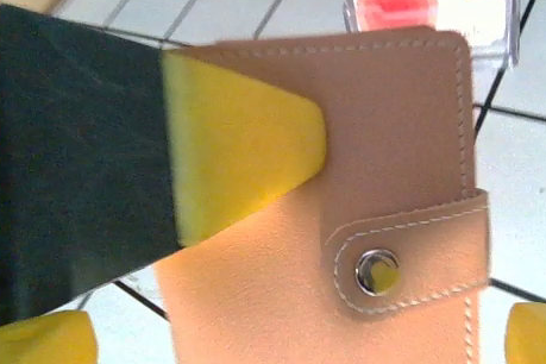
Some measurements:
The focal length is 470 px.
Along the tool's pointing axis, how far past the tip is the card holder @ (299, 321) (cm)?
0.9 centimetres
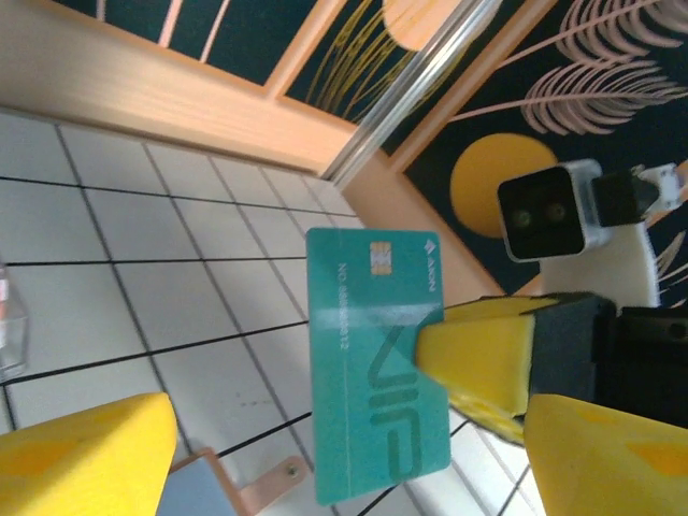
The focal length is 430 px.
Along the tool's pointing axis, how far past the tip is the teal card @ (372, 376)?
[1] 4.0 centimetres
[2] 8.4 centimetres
[1]
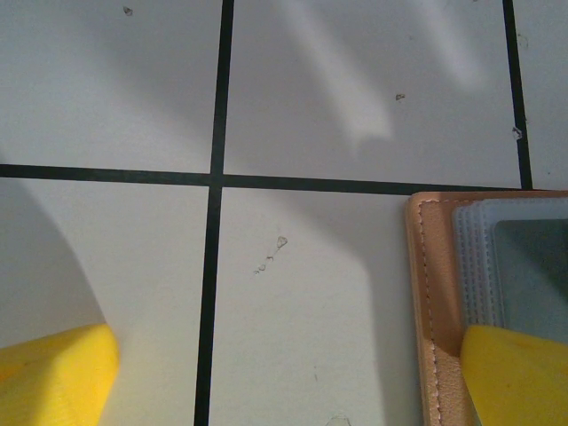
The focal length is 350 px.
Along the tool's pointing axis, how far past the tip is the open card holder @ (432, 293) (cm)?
1.0 centimetres
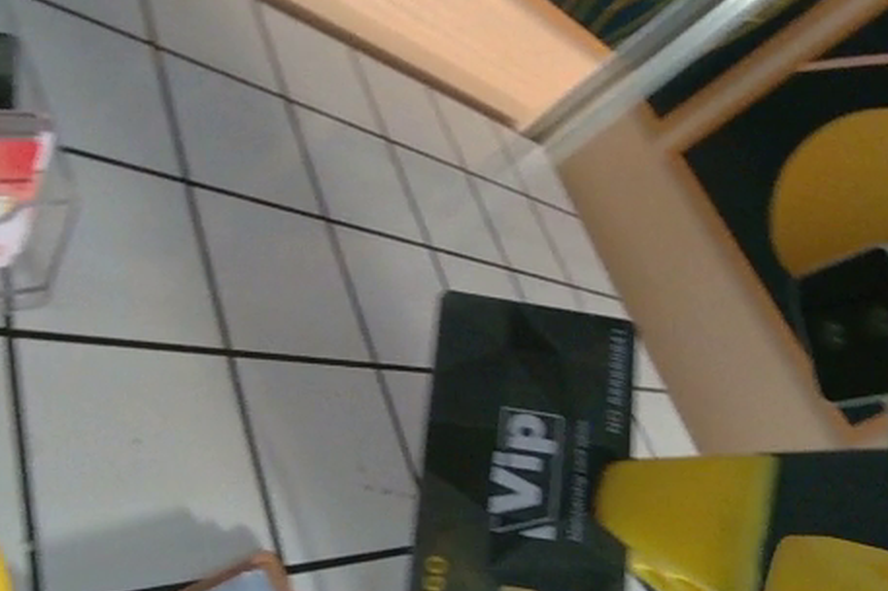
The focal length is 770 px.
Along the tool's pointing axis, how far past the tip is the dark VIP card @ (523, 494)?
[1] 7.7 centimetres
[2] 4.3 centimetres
[1]
